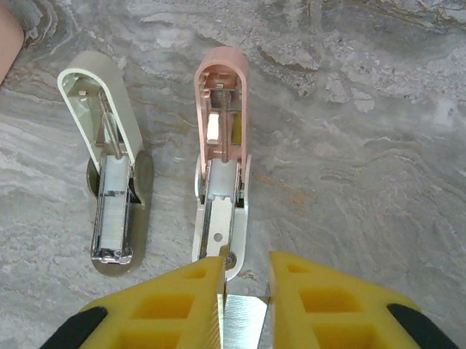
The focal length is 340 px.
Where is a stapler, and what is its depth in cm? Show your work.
Location: (118, 173)
Opposite edges: (91, 51), (132, 266)
Size in the image = √((132 − 91)² + (266 − 51)²) = 219 px
Real size ≈ 10.9 cm
Distance = focal length × real size ÷ size in the image = 340 × 10.9 ÷ 219 = 16.9 cm
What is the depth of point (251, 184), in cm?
18.8
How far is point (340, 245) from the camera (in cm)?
17.7
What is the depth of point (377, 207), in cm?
18.1
